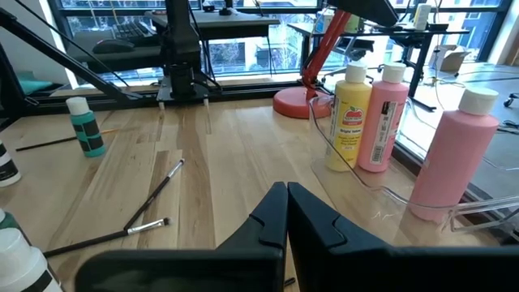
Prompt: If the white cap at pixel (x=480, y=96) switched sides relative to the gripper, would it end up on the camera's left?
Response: Yes

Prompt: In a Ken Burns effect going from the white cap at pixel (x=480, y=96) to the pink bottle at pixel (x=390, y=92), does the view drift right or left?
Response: Left

